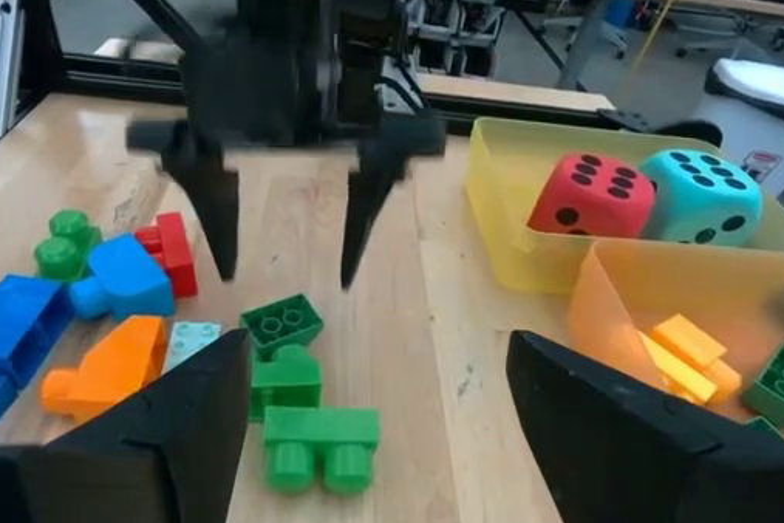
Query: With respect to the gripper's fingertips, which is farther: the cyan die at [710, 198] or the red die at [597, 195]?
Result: the cyan die
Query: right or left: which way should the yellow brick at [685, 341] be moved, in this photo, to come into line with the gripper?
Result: left
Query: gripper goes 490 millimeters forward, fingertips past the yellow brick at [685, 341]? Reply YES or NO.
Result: YES
